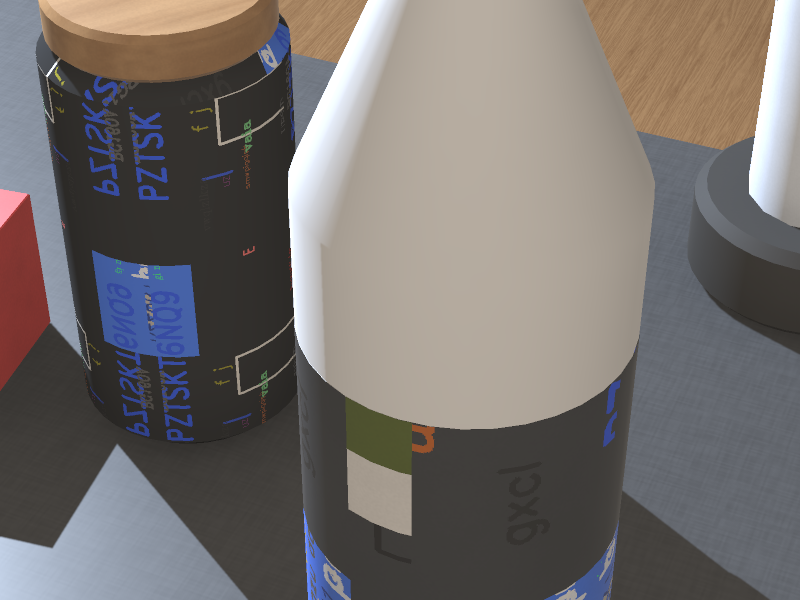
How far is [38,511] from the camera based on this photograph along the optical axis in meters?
0.534

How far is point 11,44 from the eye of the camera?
768 millimetres

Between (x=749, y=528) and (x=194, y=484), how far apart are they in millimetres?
177

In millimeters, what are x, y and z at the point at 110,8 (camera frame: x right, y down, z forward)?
(-82, -82, 475)

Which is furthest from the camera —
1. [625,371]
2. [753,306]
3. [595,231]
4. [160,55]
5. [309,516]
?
[753,306]

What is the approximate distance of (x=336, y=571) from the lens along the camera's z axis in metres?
0.388

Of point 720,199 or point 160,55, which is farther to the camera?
point 720,199

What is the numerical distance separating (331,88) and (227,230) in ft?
0.571

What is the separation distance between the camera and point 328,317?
1.122 ft

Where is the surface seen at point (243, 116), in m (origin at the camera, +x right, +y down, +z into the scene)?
(-0.045, -0.053, 0.485)

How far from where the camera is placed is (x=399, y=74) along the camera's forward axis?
1.032 feet

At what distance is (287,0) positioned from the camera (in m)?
2.317

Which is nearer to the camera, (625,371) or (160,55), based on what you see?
(625,371)

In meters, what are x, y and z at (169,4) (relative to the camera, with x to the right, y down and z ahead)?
(-0.065, -0.084, 0.477)

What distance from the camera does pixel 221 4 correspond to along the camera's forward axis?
0.477 m

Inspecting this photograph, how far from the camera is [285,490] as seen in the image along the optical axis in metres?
0.541

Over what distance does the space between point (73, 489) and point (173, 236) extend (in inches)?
3.85

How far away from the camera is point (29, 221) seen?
1.896 ft

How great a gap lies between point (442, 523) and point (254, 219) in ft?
0.569

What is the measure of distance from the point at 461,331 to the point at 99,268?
21.5 cm

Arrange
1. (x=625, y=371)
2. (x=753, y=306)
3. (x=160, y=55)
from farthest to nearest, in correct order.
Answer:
(x=753, y=306), (x=160, y=55), (x=625, y=371)

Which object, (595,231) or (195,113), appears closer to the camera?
(595,231)

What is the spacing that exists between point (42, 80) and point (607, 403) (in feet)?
0.715
